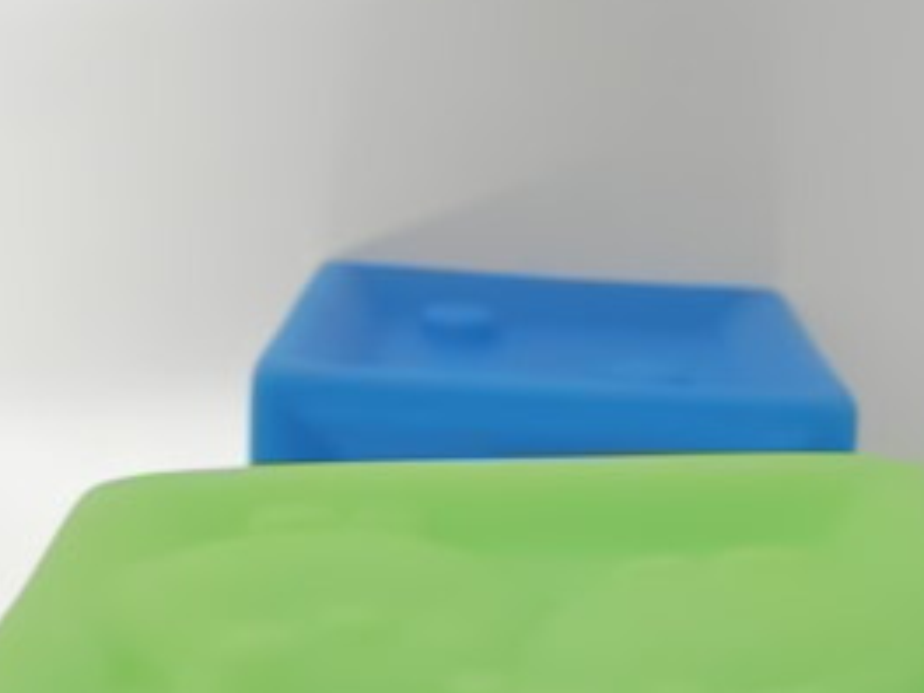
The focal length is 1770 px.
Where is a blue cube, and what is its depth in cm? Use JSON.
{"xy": [400, 365], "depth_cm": 16.0}
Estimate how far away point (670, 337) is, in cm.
18.2
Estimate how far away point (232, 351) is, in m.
0.206
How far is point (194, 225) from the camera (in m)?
0.202
